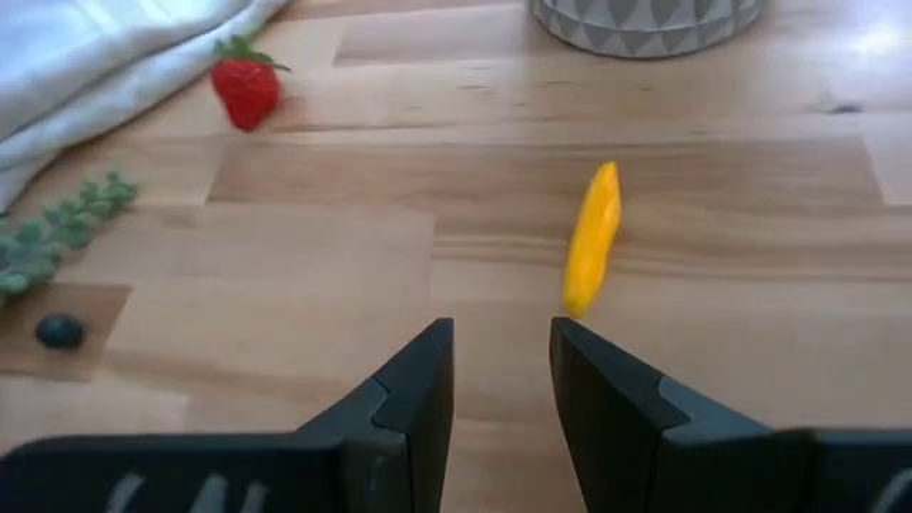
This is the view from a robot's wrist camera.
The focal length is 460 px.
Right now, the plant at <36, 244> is 9.4 in from the gripper tips.
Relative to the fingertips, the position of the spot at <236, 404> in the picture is lower.
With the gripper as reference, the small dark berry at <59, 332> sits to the left.
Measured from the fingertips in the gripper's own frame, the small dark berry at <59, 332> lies 7.2 in left, 1.6 in down and 2.9 in forward.
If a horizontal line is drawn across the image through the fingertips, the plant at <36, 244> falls above it.
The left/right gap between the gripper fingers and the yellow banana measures 1.6 in right.
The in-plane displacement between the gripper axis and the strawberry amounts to 4.8 in left and 2.3 in up.
